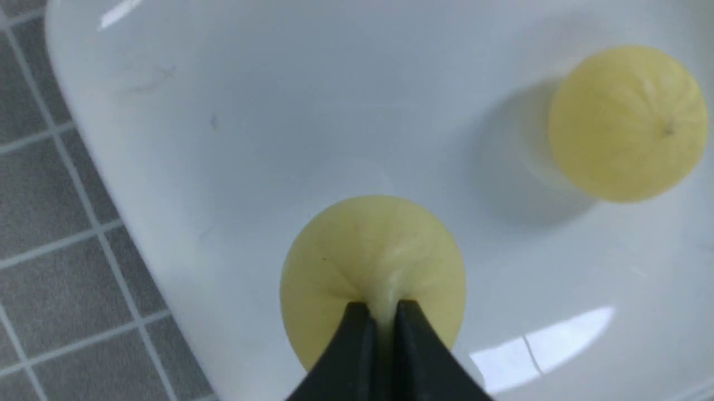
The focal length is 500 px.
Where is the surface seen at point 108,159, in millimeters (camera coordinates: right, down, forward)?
(-88, -17, 177)

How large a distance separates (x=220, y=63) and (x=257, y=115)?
0.02 m

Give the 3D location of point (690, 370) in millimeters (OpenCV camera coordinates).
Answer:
(143, 71, 219)

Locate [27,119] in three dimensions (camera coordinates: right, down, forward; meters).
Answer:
(-0.129, -0.034, 0.195)

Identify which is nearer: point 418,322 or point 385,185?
point 418,322

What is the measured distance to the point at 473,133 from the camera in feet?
0.68

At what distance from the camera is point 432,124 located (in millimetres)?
204

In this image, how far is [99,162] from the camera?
0.17 meters

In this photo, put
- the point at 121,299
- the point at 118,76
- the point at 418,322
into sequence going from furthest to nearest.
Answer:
the point at 121,299, the point at 118,76, the point at 418,322

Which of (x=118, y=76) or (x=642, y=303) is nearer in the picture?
(x=118, y=76)

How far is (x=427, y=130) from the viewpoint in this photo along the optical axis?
8.03 inches

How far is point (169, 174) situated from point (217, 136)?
0.074 ft

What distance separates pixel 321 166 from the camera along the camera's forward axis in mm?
201

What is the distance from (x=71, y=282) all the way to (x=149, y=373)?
0.161 ft

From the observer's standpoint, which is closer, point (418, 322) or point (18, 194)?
point (418, 322)

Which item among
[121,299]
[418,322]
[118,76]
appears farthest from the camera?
[121,299]

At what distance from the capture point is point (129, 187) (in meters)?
0.18

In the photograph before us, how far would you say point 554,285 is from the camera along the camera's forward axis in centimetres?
21.7

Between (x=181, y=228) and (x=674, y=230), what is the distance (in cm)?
20.6

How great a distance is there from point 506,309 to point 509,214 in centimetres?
4.1

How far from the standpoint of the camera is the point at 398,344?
0.319 feet

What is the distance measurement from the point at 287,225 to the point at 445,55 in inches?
3.64

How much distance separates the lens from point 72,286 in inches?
8.06
